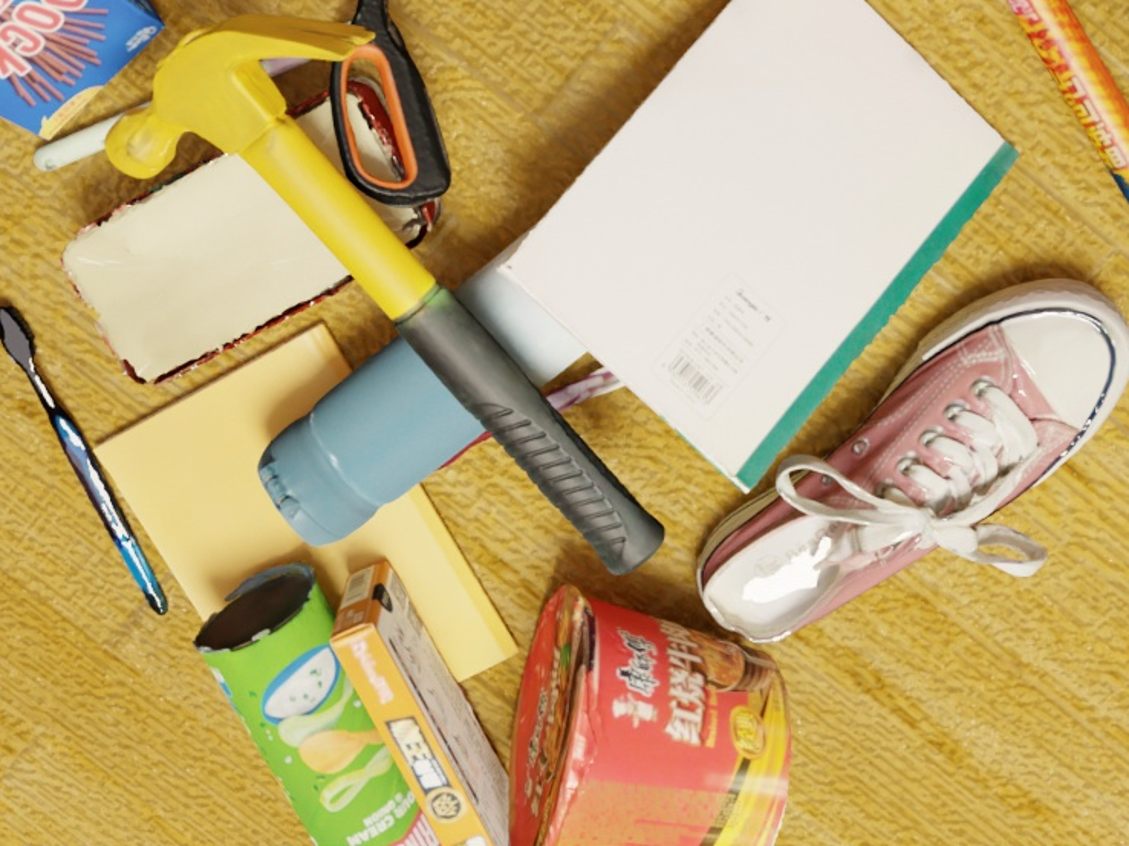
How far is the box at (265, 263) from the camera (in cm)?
66.9
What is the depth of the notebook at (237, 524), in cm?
74.1
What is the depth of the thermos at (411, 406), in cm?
67.4
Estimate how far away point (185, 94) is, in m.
0.68
